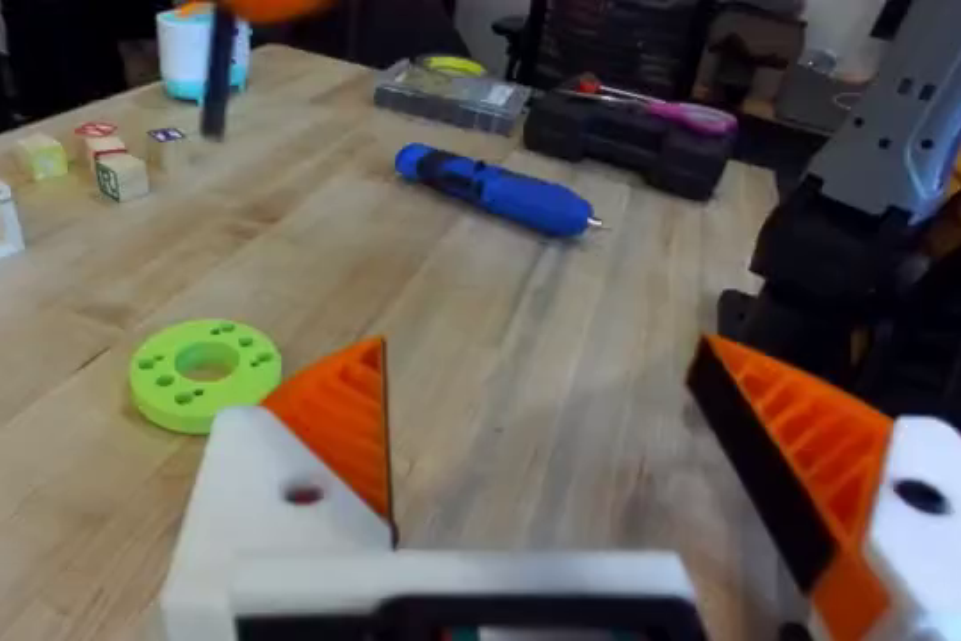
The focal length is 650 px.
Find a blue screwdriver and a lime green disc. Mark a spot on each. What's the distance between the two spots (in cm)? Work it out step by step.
Blue screwdriver: pixel (493, 187), depth ≈ 62.2 cm
Lime green disc: pixel (200, 371), depth ≈ 40.6 cm
Offset in the image plane ≈ 27.2 cm
Depth offset = 62.2 - 40.6 = 21.6 cm
Total distance = √(offset in the image plane² + depth offset²) = √(27.2² + 21.6²) = 34.7 cm
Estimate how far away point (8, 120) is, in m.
2.550
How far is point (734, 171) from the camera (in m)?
0.832
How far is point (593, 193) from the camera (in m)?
0.724
